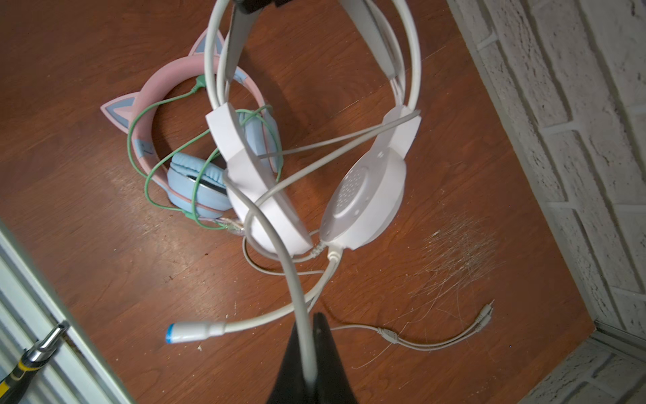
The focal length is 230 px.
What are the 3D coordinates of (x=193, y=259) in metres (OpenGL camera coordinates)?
(-0.165, -0.083, -0.324)

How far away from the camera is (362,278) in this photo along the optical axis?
364mm

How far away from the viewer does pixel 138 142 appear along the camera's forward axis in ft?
0.909

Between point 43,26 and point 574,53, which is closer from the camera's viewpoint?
point 43,26

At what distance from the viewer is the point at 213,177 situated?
253mm

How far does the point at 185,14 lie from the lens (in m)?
0.313

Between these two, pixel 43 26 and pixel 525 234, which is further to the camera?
pixel 525 234

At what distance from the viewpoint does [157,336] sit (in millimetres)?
319

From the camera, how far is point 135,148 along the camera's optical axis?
0.901ft

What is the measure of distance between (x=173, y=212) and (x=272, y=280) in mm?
167

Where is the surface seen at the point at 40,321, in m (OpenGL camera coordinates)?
(-0.352, -0.153, -0.296)

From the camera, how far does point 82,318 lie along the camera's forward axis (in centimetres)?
30.5

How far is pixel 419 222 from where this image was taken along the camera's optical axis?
377 mm

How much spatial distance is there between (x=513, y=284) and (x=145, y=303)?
0.606 meters

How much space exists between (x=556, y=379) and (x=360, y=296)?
474mm

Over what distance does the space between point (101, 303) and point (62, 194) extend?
145 millimetres

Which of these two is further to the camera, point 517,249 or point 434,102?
point 517,249
